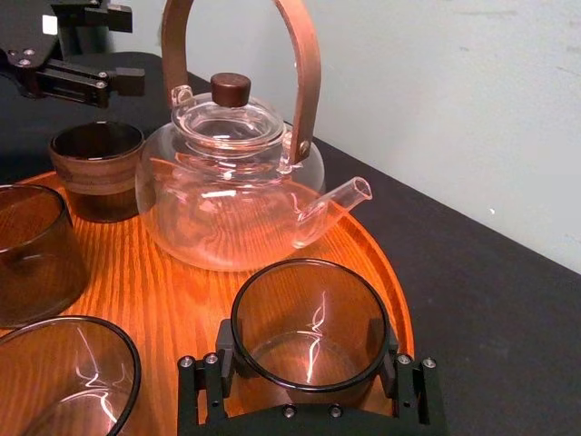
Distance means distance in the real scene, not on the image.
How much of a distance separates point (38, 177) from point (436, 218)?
37.0 centimetres

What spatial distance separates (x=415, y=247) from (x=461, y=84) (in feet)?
0.53

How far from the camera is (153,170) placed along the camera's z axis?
0.25 metres

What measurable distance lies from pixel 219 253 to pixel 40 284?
0.10m

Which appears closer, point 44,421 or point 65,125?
point 44,421

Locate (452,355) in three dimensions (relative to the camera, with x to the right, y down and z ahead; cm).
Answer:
(10.4, 8.6, 23.0)

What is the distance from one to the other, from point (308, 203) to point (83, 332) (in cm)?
14.8

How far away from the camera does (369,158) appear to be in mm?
443

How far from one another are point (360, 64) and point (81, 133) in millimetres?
296

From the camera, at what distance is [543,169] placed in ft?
1.02

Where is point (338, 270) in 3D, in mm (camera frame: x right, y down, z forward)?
(23, 24, 183)

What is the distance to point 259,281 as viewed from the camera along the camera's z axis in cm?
17.8

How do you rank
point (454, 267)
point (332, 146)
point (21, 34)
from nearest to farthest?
point (21, 34) → point (454, 267) → point (332, 146)

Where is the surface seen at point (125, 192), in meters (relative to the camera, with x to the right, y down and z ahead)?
(-0.132, -0.025, 0.281)

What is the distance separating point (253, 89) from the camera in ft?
1.82

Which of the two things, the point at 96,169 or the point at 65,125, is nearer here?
the point at 96,169

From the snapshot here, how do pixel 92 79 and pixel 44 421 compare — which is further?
pixel 92 79

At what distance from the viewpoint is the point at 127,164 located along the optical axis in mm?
270

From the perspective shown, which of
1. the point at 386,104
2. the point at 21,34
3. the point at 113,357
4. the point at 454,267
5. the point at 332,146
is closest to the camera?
the point at 113,357

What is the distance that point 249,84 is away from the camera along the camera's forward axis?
236 millimetres

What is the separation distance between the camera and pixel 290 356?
0.636ft

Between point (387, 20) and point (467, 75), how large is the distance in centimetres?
10.5

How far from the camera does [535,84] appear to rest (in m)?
0.29
